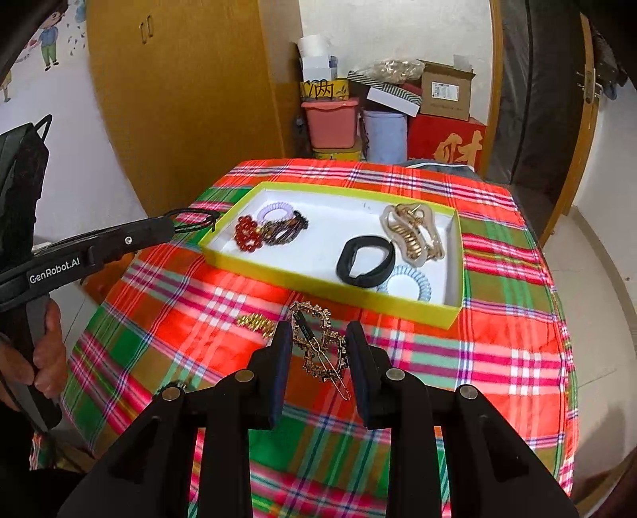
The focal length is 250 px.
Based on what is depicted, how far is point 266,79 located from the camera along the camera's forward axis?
1.819ft

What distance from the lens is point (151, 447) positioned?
0.04 m

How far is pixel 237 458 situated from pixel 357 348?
64mm

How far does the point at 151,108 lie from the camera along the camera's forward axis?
23.67 inches

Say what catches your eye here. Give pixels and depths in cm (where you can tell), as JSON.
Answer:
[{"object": "blue coil tie", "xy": [410, 285]}, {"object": "black band", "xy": [364, 261]}, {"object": "cloth", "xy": [497, 358], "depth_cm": 16.4}, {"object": "gold square hair clip", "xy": [322, 351], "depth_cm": 12.5}, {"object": "yellow-rimmed white box", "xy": [275, 274], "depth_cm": 23.4}]

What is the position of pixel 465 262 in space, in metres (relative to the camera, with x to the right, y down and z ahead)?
(0.172, -0.005, 0.246)

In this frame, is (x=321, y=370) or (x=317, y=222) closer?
(x=321, y=370)

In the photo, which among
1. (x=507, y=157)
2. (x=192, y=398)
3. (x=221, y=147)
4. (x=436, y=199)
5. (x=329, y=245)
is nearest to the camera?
(x=192, y=398)

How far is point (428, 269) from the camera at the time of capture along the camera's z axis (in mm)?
244

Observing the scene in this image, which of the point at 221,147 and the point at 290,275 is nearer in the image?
the point at 290,275

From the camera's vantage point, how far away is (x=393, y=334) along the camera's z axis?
19.9cm

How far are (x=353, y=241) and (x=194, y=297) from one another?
187mm

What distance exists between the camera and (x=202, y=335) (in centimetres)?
21.8

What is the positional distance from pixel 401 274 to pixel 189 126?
84.6 centimetres

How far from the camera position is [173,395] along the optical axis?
0.204ft

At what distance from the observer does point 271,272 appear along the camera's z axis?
234 millimetres

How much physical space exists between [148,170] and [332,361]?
3.662 ft

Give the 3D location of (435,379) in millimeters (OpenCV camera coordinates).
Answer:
(96, 90, 167)
